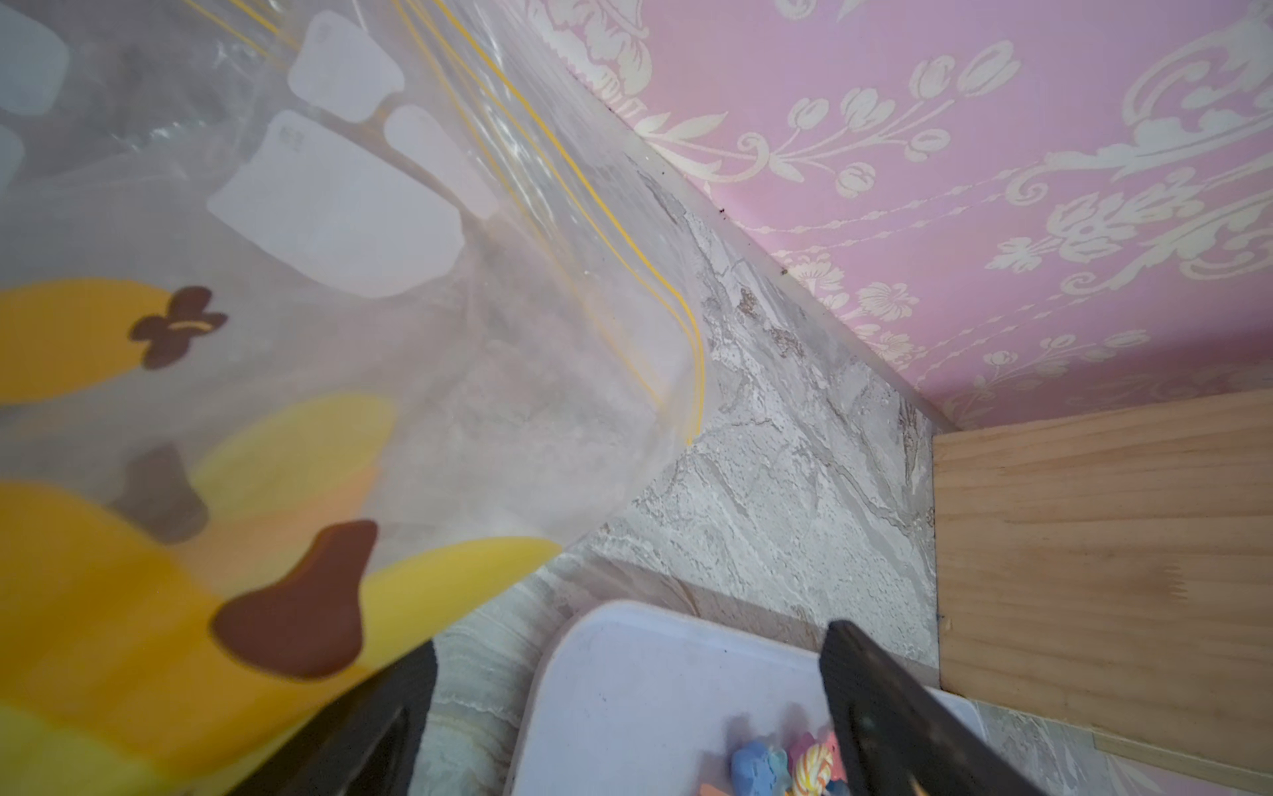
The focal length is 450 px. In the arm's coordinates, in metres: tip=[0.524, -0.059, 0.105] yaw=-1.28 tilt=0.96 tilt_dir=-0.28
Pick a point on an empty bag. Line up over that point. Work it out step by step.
Empty bag: pixel (343, 274)
Spot straight below the gripper: (492, 601)
Offset right in the image: about -0.060 m
Offset up in the image: about 0.103 m
Image right, in the arm's axes = (cos(yaw), sin(yaw)) = (cos(-1.28), sin(-1.28)) = (0.287, -0.958)
Image up, in the arm's axes = (-sin(yaw), cos(yaw)) = (0.958, 0.287)
Move = offset right * image right + offset up * image up = -0.060 * (0.287, -0.958) + 0.103 * (0.958, 0.287) = (0.081, 0.087) m
Target = tip + move = (0.524, -0.059) + (0.081, 0.087) = (0.605, 0.028) m
Distance to move = sqrt(0.081^2 + 0.087^2) = 0.119 m
Lined up already (within 0.02 m)? 0.119 >= 0.02, so no
